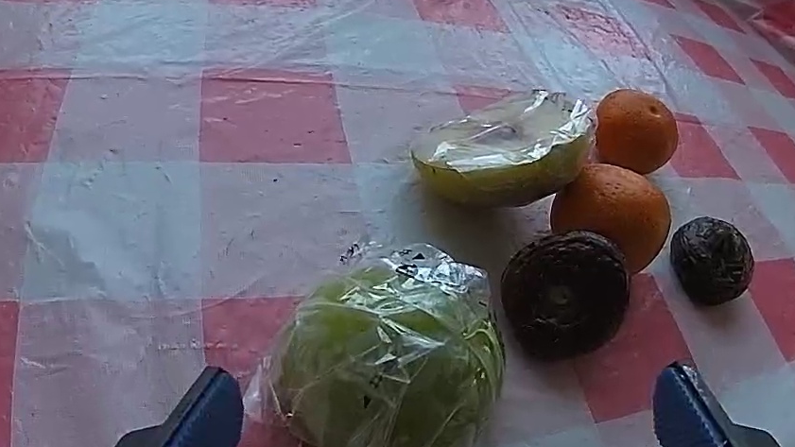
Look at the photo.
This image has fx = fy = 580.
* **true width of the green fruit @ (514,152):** 6 cm.
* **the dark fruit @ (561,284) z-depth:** 18 cm.
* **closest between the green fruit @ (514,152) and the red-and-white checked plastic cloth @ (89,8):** The green fruit.
